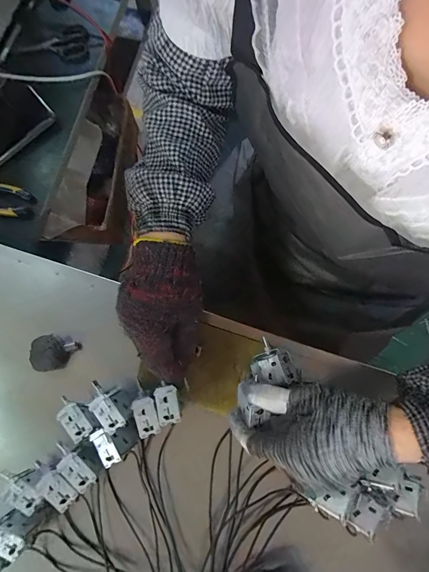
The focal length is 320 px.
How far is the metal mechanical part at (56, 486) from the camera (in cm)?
34.0
